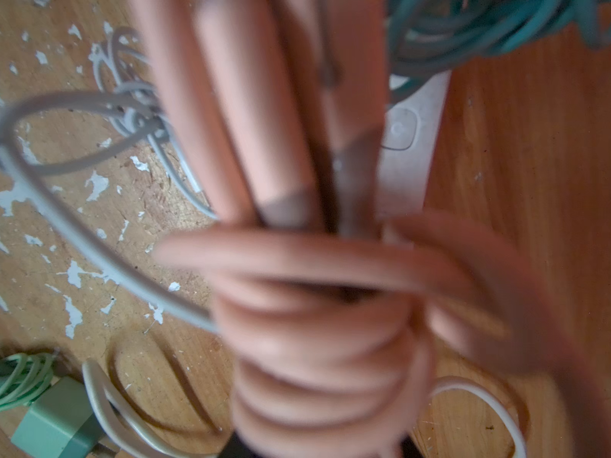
- the spot at x=62, y=52 observed depth: 13.5 centimetres
- line length the spot at x=526, y=60 to the spot at x=62, y=52: 23.5 centimetres
- line length the spot at x=41, y=70 to the spot at x=134, y=33: 5.5 centimetres
- the spot at x=490, y=176 camera range: 13.7 centimetres
